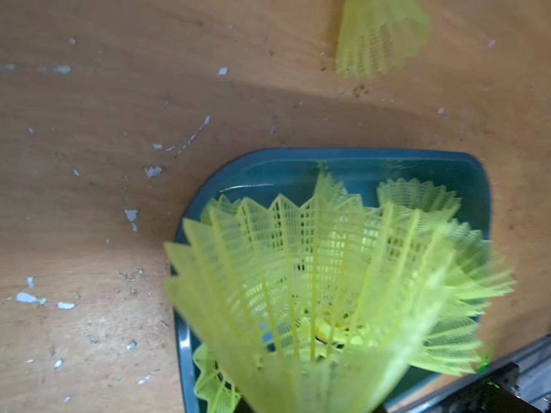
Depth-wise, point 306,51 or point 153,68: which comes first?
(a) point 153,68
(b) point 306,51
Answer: a
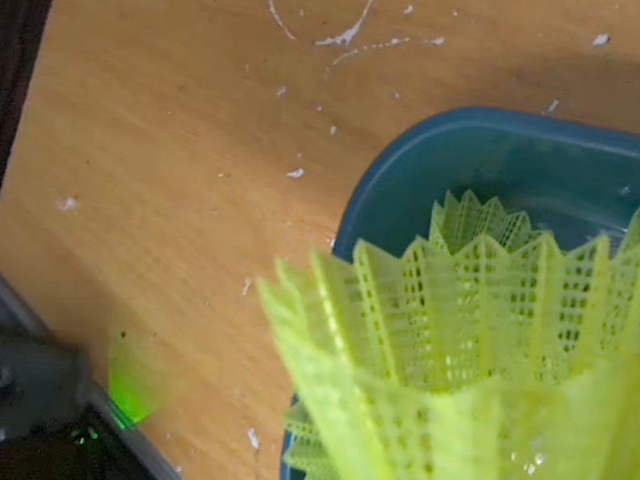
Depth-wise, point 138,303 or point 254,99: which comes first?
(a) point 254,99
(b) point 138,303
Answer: a
